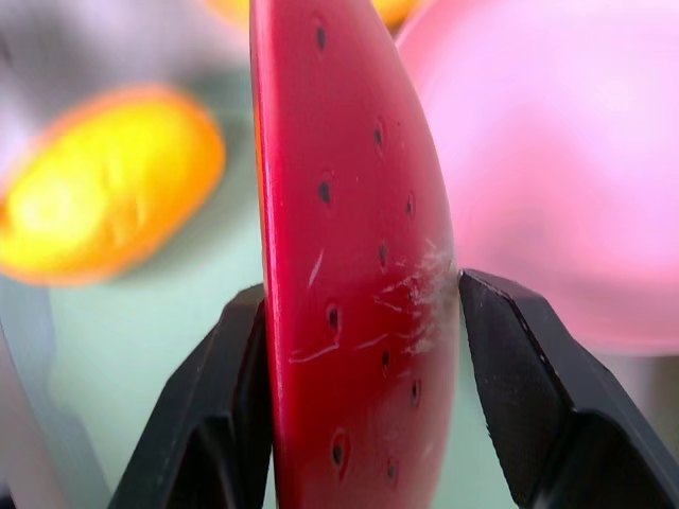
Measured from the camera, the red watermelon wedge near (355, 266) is 71 millimeters away.
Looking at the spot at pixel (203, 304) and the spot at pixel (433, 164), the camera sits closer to the spot at pixel (433, 164).
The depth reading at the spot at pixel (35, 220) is 171 millimeters.
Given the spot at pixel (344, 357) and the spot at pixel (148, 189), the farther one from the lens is the spot at pixel (148, 189).
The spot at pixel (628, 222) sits 173 millimeters from the camera.
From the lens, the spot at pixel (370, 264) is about 74 millimeters away.
